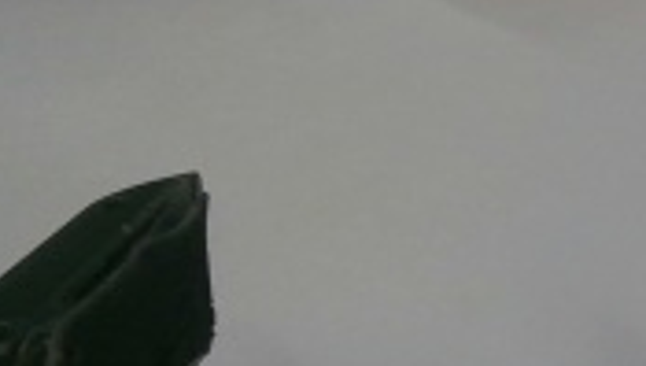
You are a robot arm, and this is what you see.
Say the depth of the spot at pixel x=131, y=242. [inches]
Approximately 3.1 in
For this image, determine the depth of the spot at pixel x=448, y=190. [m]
Approximately 0.231 m
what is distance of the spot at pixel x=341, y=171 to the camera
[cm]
Approximately 24.3 cm
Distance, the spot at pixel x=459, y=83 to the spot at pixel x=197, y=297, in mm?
Approximately 201 mm
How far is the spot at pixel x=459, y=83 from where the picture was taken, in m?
Approximately 0.274 m
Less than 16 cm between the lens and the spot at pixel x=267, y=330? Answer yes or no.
No
